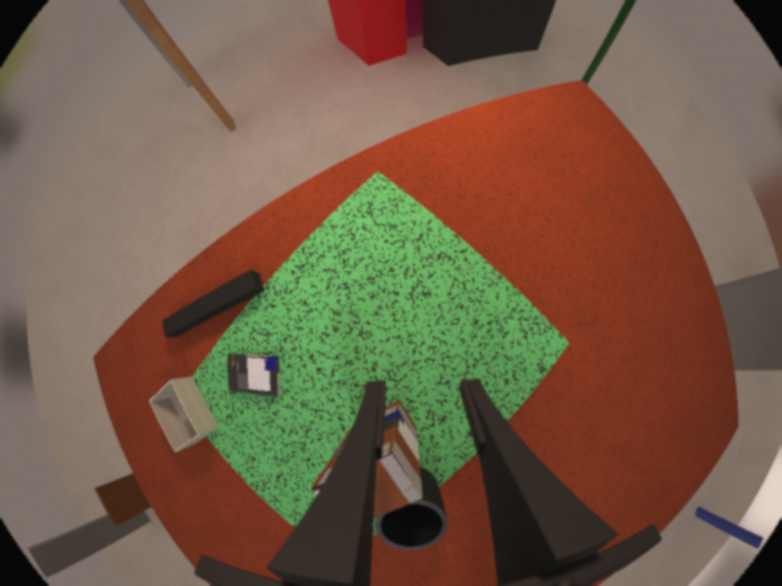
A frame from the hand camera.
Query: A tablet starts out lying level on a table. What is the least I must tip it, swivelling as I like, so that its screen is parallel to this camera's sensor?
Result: about 10°
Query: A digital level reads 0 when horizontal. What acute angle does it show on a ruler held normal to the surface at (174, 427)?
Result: about 0°
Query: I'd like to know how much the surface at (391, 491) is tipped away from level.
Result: about 0°
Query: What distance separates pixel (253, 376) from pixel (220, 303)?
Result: about 87 mm
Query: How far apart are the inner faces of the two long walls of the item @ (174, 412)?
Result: about 56 mm
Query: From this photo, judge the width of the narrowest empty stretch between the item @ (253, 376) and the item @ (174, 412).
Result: about 48 mm
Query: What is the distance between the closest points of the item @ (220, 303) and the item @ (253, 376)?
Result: about 48 mm
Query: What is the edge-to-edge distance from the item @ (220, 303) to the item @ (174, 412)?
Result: about 55 mm
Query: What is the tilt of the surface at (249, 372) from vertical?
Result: about 90°
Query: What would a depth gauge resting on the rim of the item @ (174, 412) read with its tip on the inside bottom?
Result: about 37 mm
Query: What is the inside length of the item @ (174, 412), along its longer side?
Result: about 67 mm
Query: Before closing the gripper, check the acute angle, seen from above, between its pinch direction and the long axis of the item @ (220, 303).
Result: about 23°
